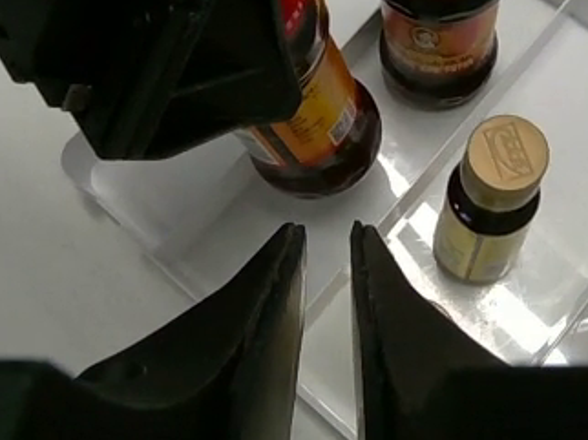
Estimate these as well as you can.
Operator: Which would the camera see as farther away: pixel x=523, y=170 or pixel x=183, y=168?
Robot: Pixel x=183, y=168
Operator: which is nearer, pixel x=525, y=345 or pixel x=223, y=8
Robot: Pixel x=223, y=8
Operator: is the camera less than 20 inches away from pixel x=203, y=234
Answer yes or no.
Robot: Yes
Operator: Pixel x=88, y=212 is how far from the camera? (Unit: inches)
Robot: 16.8 inches
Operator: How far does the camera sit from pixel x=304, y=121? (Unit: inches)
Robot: 11.0 inches
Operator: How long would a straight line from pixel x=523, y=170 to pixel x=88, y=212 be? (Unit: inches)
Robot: 10.8 inches
